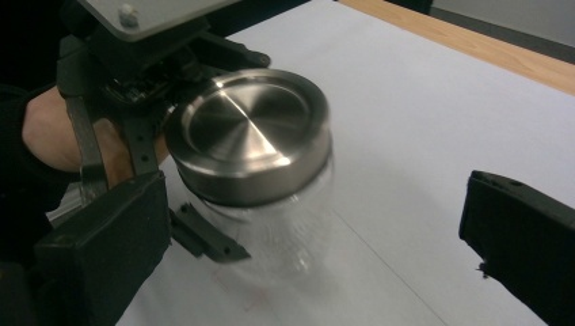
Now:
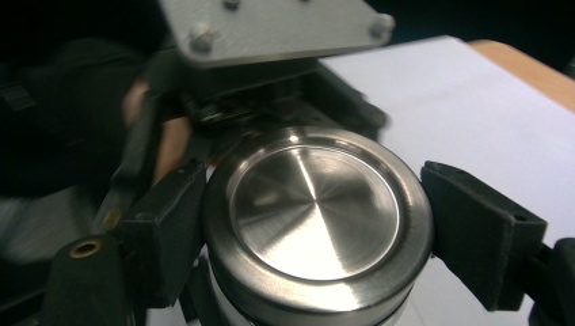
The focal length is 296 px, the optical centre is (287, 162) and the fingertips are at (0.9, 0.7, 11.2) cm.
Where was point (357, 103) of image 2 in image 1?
[242, 52]
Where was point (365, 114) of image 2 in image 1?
[252, 59]
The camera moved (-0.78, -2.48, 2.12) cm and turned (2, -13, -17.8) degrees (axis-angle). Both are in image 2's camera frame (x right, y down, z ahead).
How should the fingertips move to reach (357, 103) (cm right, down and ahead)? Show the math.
Same point in image 1: (242, 52)
Lens distortion: small
Without the rotation = (242, 52) rotated by (-2, 13, 17.8) degrees = (343, 65)
Parallax in y = 65 - 103 = -38 px
Pixels from centre = 65 - 162 = -97 px
Depth = (focal length · move down - pixels from centre · move ahead) / parallax = (296 · (-2.48) - (-97) · 2.12) / (-38) = (-734.08 - (-205.64)) / (-38) = -528.44 / (-38) = 13.9 cm
Right of the camera = (x - centre x) · depth / focal length = (357 - 287) · 13.9 / 296 = 3.3 cm
Down from the camera = (y - centre y) · depth / focal length = (103 - 162) · 13.9 / 296 = -2.8 cm
From the fingertips = (right, down, depth) - fingertips = (3.3, -2.8, 13.9) - (0.9, 0.7, 11.2) = (2.4, -3.5, 2.7) cm
Between the fingers? no
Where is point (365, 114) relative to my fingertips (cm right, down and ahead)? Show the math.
Same point in image 1: (252, 59)
Lens distortion: small
Without the rotation = (252, 59) rotated by (-2, 13, 17.8) degrees = (350, 74)
Parallax in y = 74 - 114 = -40 px
Pixels from centre = 74 - 162 = -88 px
Depth = (focal length · move down - pixels from centre · move ahead) / parallax = (296 · (-2.48) - (-88) · 2.12) / (-40) = (-734.08 - (-186.56)) / (-40) = -547.52 / (-40) = 13.7 cm
Right of the camera = (x - centre x) · depth / focal length = (365 - 287) · 13.7 / 296 = 3.6 cm
Down from the camera = (y - centre y) · depth / focal length = (114 - 162) · 13.7 / 296 = -2.2 cm
From the fingertips = (right, down, depth) - fingertips = (3.6, -2.2, 13.7) - (0.9, 0.7, 11.2) = (2.7, -2.9, 2.5) cm
Between the fingers? no
